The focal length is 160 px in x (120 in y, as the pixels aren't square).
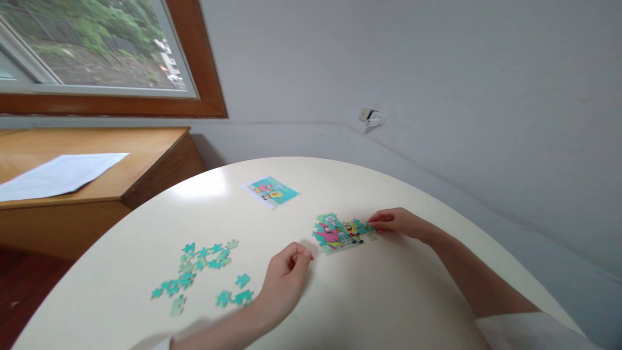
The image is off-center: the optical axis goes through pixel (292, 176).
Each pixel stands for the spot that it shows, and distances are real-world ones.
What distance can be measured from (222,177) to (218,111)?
0.770 m

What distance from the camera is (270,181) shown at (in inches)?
18.38

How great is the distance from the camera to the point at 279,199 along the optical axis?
0.404 meters

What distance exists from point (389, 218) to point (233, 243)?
12.70 inches

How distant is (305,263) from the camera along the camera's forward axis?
0.708 feet

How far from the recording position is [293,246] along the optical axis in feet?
0.776

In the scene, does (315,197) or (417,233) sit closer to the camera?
(417,233)

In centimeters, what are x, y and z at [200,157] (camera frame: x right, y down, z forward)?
(-63.6, -17.3, 107.4)

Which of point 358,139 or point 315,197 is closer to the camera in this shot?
point 315,197

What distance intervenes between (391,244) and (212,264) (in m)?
0.336

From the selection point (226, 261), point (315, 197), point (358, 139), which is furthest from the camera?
point (358, 139)

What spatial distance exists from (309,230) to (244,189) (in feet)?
0.730

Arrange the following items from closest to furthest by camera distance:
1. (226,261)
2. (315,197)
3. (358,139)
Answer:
(226,261), (315,197), (358,139)

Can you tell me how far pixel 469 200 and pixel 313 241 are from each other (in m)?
0.579

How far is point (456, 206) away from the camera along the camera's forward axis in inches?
19.94

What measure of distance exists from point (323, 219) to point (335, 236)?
0.051 metres

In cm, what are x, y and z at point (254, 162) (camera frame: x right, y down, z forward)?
(-13.5, -6.5, 54.9)

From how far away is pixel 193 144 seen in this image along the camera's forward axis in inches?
37.72

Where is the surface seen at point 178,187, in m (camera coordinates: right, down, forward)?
(-0.305, 0.039, 0.417)

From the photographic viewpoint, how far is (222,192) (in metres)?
0.412

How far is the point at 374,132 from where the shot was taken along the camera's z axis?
924 mm

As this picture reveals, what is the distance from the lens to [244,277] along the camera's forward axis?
0.801 ft

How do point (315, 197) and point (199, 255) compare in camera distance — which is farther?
point (315, 197)
